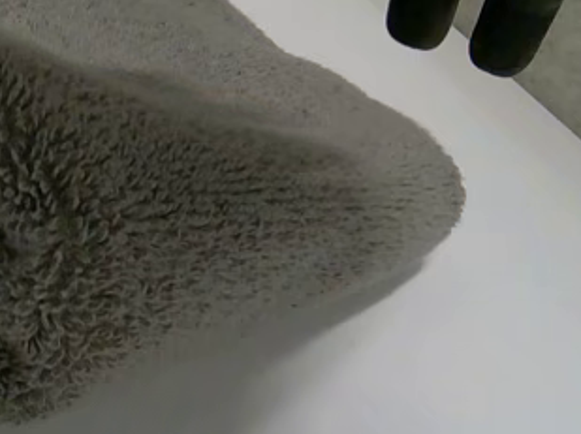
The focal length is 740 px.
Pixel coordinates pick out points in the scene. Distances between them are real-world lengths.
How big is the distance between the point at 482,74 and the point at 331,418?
0.476 metres

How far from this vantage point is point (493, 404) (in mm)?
255

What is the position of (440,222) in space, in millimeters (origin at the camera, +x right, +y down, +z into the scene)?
(50, 2, 260)

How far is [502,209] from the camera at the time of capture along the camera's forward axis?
404 mm

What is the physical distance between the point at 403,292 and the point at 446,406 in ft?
0.156

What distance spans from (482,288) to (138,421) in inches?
7.45

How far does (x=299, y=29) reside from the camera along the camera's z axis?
17.30 inches

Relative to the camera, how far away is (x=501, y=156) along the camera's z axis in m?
0.480

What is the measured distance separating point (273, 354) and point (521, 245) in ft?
0.701

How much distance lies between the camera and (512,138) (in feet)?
1.742

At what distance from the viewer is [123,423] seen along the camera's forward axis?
0.526ft

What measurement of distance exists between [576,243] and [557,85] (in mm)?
272

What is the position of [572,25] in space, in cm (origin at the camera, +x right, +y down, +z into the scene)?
(23.6, -16.1, 65.5)

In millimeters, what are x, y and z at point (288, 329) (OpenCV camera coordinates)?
(-1, 33, 218)

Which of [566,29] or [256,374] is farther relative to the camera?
[566,29]

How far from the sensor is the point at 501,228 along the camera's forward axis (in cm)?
38.2

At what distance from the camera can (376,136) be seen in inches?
9.98

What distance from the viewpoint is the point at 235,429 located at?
178 millimetres

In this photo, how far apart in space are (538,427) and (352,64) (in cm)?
24.5
